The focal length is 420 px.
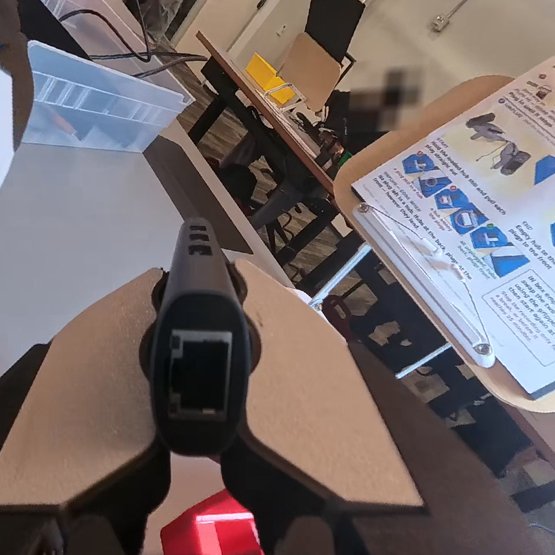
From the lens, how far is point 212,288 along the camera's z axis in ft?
0.214

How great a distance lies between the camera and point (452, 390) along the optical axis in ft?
4.655

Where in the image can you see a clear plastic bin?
[101,102]

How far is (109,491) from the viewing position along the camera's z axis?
60mm

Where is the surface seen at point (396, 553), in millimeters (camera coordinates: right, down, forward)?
(15, 38, 59)

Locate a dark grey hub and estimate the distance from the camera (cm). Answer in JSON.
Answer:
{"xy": [201, 346], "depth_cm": 6.4}

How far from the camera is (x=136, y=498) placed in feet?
0.214

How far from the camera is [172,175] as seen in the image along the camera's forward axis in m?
0.610

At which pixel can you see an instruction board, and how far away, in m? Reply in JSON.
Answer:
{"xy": [540, 232], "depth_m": 0.483}

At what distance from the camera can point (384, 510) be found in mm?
65

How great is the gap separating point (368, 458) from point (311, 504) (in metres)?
0.013

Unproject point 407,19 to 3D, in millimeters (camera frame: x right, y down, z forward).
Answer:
(1256, -2664, 4885)

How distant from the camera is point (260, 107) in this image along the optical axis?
2.016 meters

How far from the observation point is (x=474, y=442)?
5.858 feet
